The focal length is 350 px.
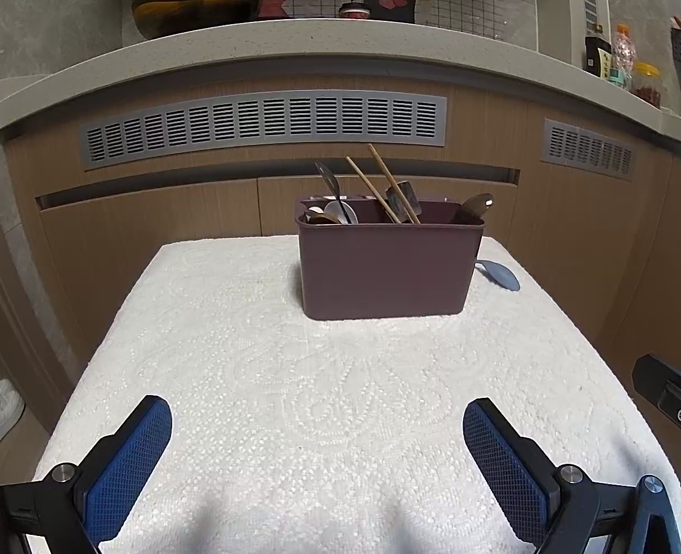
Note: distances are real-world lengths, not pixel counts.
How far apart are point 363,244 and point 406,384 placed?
130 mm

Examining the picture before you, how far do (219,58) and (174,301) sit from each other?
331 mm

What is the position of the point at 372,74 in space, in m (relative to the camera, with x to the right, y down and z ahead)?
(0.050, -0.294, 0.440)

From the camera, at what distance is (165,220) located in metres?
0.51

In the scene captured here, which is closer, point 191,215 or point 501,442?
point 501,442

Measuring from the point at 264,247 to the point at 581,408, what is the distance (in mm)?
452

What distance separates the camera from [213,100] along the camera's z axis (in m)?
0.43

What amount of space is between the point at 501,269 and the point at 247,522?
415mm

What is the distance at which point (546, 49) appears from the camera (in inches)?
32.74

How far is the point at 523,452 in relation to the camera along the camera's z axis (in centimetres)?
7.4

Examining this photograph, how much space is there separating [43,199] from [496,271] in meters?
0.78

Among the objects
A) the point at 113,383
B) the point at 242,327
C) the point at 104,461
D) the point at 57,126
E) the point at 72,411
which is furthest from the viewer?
the point at 57,126

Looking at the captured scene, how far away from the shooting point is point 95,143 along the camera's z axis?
430mm

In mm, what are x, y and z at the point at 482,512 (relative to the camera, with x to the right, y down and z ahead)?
(97, 153, 176)

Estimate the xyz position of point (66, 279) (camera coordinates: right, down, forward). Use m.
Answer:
(-0.551, -0.002, 0.540)

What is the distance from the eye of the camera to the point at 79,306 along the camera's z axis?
57.1 centimetres

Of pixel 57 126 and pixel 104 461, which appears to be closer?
pixel 104 461

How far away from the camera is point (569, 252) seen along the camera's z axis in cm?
61.7

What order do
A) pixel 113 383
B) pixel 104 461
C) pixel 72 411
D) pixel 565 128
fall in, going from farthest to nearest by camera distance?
pixel 565 128 → pixel 113 383 → pixel 72 411 → pixel 104 461

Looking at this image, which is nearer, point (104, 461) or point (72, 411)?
point (104, 461)

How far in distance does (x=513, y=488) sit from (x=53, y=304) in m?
0.83

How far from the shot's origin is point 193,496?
0.589 ft

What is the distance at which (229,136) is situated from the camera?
46.3cm
